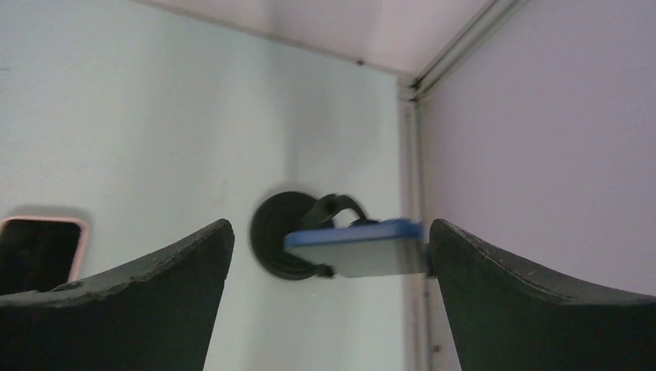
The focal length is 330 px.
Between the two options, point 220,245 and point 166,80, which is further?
point 166,80

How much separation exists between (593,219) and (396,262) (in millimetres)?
237

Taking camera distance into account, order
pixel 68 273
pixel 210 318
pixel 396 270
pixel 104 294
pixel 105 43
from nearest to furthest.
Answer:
pixel 104 294
pixel 210 318
pixel 396 270
pixel 68 273
pixel 105 43

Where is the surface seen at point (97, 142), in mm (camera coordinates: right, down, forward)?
(-274, -51, 386)

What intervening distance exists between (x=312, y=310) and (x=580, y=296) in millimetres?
374

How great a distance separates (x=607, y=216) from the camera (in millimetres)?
305

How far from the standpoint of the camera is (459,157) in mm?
509

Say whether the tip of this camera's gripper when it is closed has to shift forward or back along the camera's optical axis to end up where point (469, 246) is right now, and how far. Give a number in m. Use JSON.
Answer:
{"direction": "back", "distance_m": 0.043}

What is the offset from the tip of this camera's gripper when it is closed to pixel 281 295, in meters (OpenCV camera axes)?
(-0.059, 0.114, 0.251)

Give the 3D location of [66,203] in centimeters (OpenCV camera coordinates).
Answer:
(-28.6, 1.9, 35.6)

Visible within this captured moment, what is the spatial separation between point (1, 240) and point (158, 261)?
0.35 meters

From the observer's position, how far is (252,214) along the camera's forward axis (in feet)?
1.38

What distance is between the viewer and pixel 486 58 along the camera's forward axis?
482 millimetres

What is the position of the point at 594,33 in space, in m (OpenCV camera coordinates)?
(0.272, -0.157, 0.339)

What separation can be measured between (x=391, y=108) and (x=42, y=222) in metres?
0.48

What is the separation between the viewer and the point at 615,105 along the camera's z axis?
31.1cm

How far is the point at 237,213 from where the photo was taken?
0.41 m

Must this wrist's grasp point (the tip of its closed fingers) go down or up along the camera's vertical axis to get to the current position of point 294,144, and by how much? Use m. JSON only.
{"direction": "up", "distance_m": 0.077}

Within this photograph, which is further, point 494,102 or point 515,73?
point 494,102

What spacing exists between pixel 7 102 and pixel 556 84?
617 millimetres

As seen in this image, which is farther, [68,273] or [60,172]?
[60,172]

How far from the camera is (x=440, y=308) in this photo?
1.634 feet

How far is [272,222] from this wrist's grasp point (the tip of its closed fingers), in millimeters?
279

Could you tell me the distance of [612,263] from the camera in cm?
29.6

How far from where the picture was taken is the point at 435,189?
554mm

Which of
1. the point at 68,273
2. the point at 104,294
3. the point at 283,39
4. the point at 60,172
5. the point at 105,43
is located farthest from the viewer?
the point at 283,39

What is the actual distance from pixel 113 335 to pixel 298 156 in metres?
0.41
